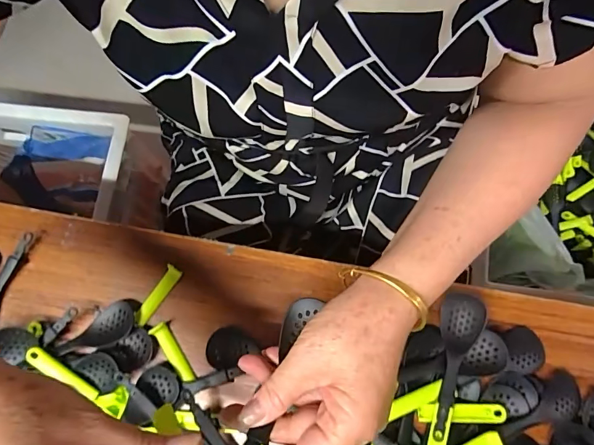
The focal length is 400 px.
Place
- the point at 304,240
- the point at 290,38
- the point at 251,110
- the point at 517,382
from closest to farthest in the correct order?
1. the point at 290,38
2. the point at 251,110
3. the point at 517,382
4. the point at 304,240

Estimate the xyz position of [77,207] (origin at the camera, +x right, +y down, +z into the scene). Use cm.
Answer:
(-57.6, -3.9, 106.1)

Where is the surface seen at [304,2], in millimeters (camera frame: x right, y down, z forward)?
(4, -127, 232)

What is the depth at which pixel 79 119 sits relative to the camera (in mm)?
687

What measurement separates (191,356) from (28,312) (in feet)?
0.578

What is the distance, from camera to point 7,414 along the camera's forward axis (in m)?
0.192

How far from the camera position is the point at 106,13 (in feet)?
0.772

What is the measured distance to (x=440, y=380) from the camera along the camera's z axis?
14.68 inches

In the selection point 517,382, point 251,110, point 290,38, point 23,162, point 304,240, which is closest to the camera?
point 290,38

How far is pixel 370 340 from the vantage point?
0.241 meters

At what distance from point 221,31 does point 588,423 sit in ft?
1.484

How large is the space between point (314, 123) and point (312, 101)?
2.2 cm

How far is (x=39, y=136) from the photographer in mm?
735

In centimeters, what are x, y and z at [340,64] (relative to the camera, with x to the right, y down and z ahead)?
(2.9, -10.4, 26.5)

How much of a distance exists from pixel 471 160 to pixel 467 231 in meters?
0.060

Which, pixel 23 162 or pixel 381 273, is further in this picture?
pixel 23 162

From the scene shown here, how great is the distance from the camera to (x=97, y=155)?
2.529 feet

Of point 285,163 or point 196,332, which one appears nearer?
point 196,332

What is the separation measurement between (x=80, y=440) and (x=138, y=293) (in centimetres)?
22.6

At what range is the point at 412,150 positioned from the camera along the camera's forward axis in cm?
50.0

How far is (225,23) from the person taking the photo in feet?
0.769

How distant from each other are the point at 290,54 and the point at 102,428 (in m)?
0.238

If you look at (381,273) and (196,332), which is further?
(196,332)
